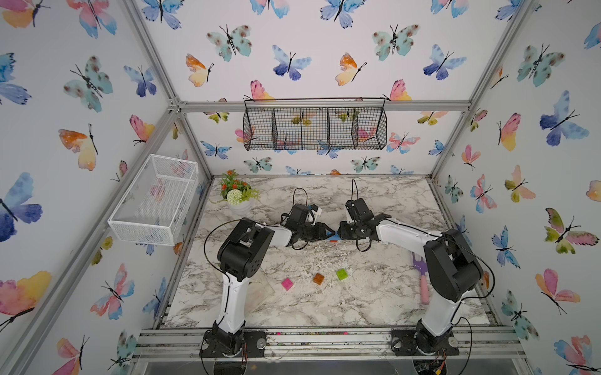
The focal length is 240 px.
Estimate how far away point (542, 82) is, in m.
0.677
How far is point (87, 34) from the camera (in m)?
0.612
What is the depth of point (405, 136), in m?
1.100
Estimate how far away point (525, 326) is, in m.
0.737
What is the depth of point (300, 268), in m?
0.920
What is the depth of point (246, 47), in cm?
81.3
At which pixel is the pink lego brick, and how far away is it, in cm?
(287, 284), 86.3 cm
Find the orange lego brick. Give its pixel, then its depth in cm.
(318, 278), 87.5 cm
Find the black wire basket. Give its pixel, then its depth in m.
(313, 123), 0.991 m
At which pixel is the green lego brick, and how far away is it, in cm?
(342, 274), 89.1 cm
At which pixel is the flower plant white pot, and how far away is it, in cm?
(238, 194), 93.9 cm
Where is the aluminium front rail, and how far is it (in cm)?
(478, 345), 76.1 cm
